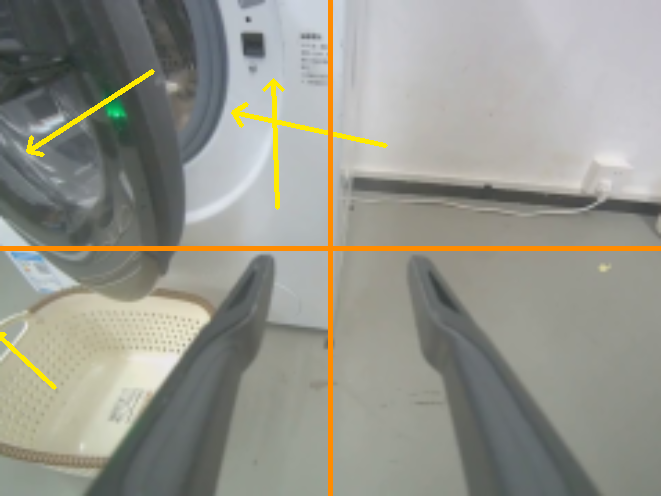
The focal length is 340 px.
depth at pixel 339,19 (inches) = 12.1
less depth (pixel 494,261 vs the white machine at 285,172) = white machine at 285,172
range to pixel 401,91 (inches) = 33.6
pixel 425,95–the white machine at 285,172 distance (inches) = 23.7
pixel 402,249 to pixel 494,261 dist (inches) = 8.8
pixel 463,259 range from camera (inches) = 32.2
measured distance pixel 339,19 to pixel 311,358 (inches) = 20.3
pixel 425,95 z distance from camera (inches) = 33.5
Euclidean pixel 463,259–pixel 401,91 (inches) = 17.7
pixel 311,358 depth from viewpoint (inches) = 24.2
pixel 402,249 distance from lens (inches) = 33.2
